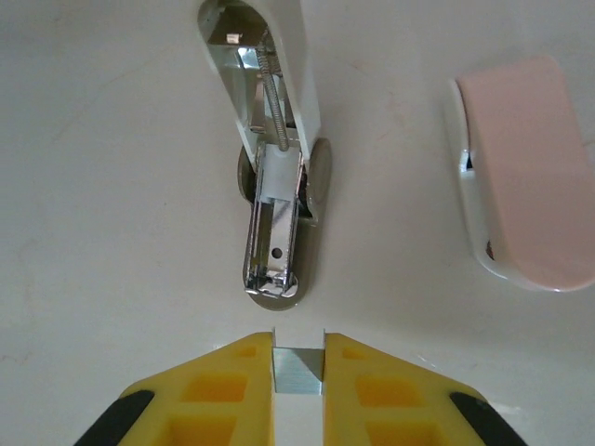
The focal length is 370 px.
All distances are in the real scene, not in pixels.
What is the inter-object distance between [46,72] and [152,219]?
0.10 meters

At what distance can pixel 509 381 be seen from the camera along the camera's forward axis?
0.407ft

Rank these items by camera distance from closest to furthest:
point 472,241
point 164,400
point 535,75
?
point 164,400, point 535,75, point 472,241

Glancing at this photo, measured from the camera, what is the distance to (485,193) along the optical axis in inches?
3.79

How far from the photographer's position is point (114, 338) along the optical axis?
172 mm

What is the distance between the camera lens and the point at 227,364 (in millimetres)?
74

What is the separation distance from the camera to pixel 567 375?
119 millimetres

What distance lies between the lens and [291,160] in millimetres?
120

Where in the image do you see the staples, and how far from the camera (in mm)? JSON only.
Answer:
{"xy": [297, 373], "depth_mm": 97}

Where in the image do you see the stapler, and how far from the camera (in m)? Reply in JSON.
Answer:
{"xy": [274, 209], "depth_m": 0.127}

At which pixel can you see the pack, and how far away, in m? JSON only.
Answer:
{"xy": [526, 177], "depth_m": 0.088}

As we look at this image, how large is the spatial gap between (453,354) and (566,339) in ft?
0.12

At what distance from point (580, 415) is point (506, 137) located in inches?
3.84

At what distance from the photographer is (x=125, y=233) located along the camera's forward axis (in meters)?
0.17

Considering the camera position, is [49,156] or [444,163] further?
[49,156]

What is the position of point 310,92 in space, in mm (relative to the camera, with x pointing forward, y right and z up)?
(104, 4, 37)

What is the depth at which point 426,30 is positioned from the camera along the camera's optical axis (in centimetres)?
12.8

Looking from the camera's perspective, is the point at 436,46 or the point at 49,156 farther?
the point at 49,156

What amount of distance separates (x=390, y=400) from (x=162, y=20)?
17.0 cm

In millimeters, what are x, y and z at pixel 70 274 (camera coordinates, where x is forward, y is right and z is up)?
(179, -111, -25)
